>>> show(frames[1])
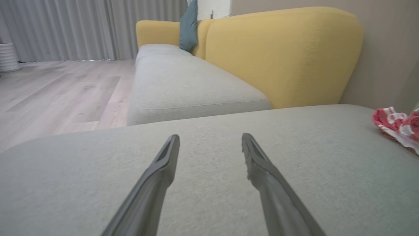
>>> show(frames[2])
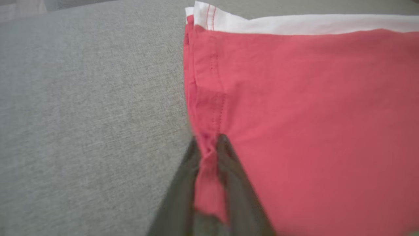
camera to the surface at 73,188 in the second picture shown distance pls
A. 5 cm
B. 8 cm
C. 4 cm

B.

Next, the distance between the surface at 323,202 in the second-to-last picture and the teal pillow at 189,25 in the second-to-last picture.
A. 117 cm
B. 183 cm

B.

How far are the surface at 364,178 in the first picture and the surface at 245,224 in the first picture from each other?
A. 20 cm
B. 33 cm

A.

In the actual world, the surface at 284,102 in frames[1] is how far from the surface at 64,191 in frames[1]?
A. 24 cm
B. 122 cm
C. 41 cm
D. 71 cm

D.

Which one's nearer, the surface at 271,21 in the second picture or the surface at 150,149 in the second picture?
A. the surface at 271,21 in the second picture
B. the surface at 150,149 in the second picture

B.

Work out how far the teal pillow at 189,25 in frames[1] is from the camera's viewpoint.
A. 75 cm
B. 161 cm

B.

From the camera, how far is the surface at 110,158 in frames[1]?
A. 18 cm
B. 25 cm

B.

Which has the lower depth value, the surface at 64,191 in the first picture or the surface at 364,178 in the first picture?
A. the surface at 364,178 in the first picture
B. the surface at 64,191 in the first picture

B.

